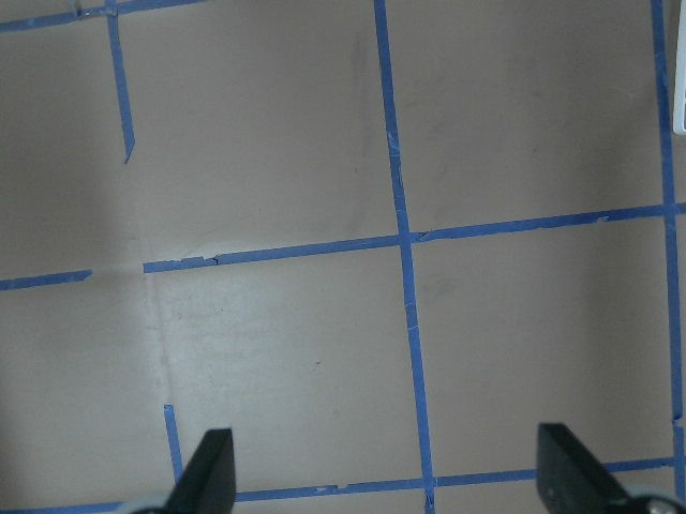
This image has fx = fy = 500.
The photo places the surface at <157, 458> at a depth of 498 millimeters.
Along the camera's viewing axis, the surface at <2, 478> is 510 millimeters out.
The surface at <524, 220> sits 454 millimeters from the camera.
The distance separating the surface at <25, 82> and the surface at <288, 408> is roughly 396 millimeters.
Measured in 3D, the distance from the surface at <668, 339> to the surface at <280, 286> is 363 millimeters.
The depth of the surface at <25, 82> is 464 millimeters.
